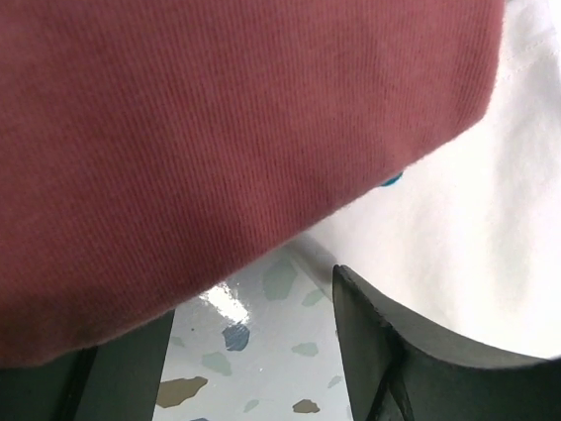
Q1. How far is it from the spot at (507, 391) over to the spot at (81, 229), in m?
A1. 0.060 m

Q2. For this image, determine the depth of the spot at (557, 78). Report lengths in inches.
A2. 6.8 in

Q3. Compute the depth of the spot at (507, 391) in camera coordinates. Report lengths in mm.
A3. 46 mm

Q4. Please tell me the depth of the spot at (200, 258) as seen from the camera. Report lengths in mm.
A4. 62 mm

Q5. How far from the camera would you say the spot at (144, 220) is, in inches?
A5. 2.3 in

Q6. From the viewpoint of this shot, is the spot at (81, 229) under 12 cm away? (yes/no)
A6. yes

